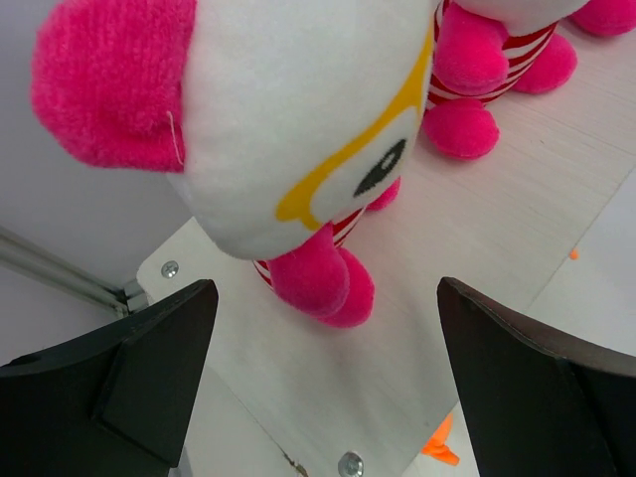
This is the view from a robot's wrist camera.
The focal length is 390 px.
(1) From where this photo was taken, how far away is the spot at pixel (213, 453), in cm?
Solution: 52 centimeters
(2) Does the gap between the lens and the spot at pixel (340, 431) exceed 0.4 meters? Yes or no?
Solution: no
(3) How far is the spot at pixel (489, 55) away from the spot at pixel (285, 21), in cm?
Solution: 14 centimeters
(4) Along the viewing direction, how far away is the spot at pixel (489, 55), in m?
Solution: 0.18 meters
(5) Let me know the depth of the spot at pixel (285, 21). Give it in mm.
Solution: 77 millimeters
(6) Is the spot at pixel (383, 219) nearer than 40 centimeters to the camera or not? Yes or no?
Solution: yes
